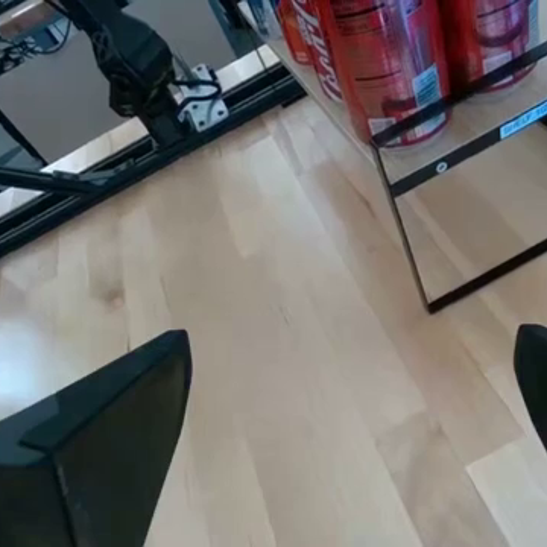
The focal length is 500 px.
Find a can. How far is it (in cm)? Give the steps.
Location: (388, 37)
Edge pixels: (340, 71), (443, 43)
Size in pixels = √((443 − 340)² + (71 − 43)²) = 107 px
Actual size ≈ 5.9 cm
Distance = focal length × actual size / size in pixels = 500 × 5.9 / 107 = 27.6 cm
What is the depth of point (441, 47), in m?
0.281
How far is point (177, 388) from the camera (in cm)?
9.6
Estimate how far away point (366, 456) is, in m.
0.359
